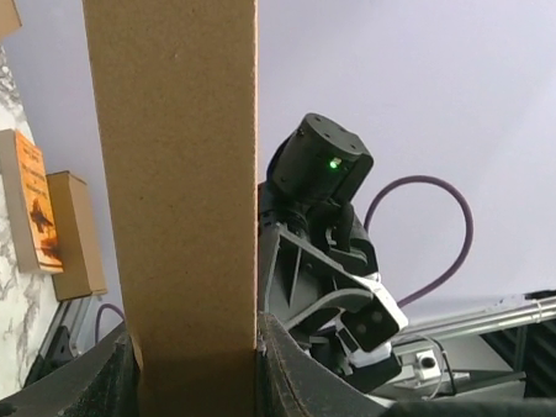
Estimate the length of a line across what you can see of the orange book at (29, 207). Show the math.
Actual span ≈ 17.8 cm
Opposite edges: (15, 129), (41, 271)
Span in pixels = √((41 - 15)² + (271 - 129)²) = 144 px
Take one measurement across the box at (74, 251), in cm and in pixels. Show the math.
Actual span ≈ 17.8 cm
Opposite edges: (61, 173), (82, 296)
Span in pixels = √((82 - 61)² + (296 - 173)²) = 125 px
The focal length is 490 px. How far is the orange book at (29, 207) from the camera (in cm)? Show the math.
Distance from the camera = focal length · actual span / span in pixels = 490 · 17.8 / 144 = 60.6 cm
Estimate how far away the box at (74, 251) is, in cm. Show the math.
Distance from the camera = focal length · actual span / span in pixels = 490 · 17.8 / 125 = 69.8 cm
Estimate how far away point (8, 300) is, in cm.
53.1
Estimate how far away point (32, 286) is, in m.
0.607
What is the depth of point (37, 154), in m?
0.665
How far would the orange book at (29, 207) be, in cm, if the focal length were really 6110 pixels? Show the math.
Distance from the camera = focal length · actual span / span in pixels = 6110 · 17.8 / 144 = 755.3 cm
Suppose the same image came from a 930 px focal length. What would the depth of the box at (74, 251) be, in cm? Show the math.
Distance from the camera = focal length · actual span / span in pixels = 930 · 17.8 / 125 = 132.4 cm
